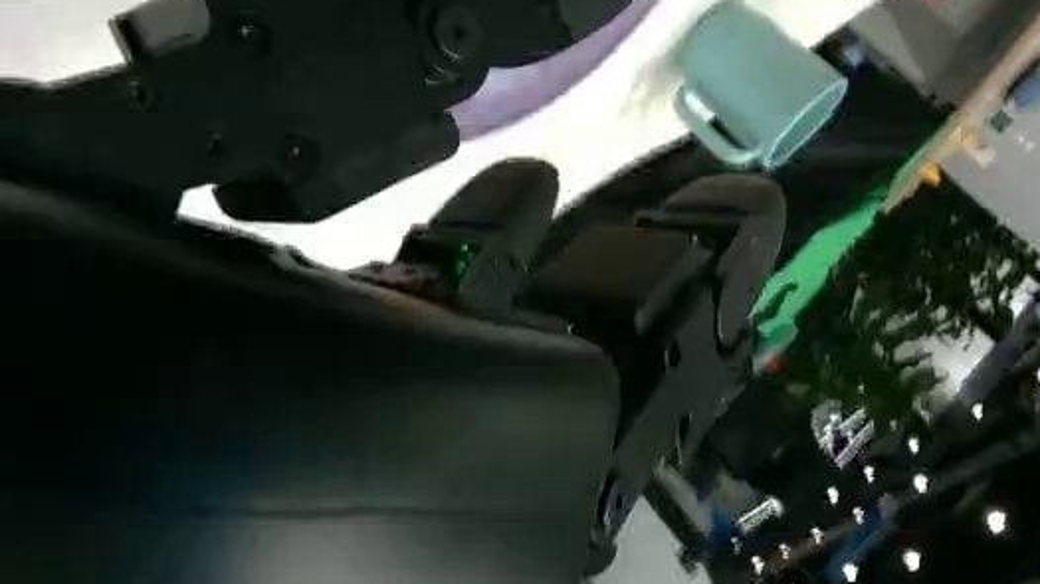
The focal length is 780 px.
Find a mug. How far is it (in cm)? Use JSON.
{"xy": [749, 82], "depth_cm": 50.0}
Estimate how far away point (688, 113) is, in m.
0.520
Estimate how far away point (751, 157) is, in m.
0.507
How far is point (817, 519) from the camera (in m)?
4.348
